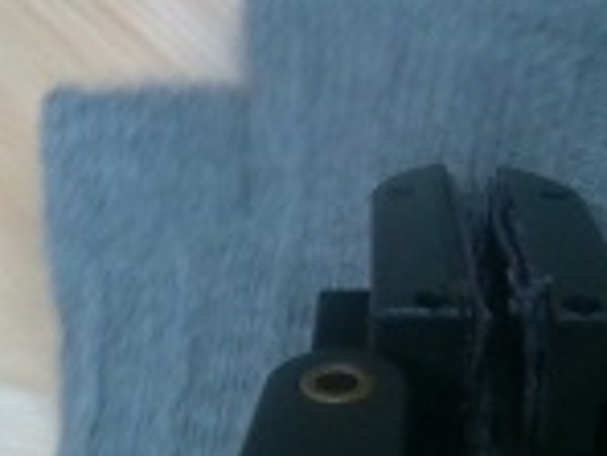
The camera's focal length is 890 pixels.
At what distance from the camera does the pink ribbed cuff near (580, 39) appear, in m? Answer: 0.098
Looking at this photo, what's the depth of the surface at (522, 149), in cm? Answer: 9.7
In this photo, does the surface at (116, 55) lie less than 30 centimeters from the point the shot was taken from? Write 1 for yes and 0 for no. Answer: 1
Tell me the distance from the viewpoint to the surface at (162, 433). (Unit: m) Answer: 0.103
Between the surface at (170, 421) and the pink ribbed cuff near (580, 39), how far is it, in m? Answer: 0.063
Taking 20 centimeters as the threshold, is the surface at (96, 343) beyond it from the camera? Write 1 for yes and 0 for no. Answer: 0
